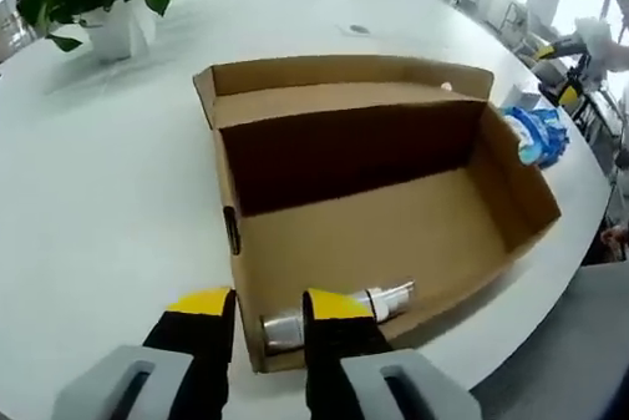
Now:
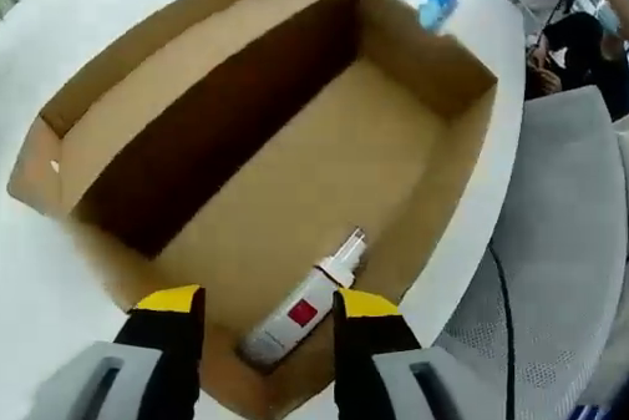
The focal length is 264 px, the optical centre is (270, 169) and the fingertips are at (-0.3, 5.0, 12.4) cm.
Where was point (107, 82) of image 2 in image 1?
[270, 83]
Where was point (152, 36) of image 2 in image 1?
[316, 72]
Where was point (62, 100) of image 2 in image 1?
[231, 71]
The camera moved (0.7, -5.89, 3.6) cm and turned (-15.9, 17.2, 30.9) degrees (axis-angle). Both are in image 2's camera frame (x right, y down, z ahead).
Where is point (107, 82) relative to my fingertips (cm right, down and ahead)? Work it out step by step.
Same point in image 1: (270, 83)
Lens distortion: too large to triangulate
Depth by eye ≈ 21.9 cm
Right of the camera ≈ -16.4 cm
Down from the camera ≈ -8.7 cm
From the fingertips = (right, down, depth) - fingertips = (-16.4, -8.7, 21.9) - (-0.3, 5.0, 12.4) = (-16.1, -13.7, 9.5) cm
Would closing now pinch that exact spot? no
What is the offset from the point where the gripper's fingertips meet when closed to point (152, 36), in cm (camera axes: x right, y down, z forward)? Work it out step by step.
Same point in image 1: (316, 72)
Lens distortion: too large to triangulate
Depth by eye ≈ 23.2 cm
Right of the camera ≈ -12.4 cm
Down from the camera ≈ -14.0 cm
From the fingertips = (right, down, depth) - fingertips = (-12.4, -14.0, 23.2) - (-0.3, 5.0, 12.4) = (-12.1, -19.0, 10.8) cm
Would closing now pinch that exact spot? no
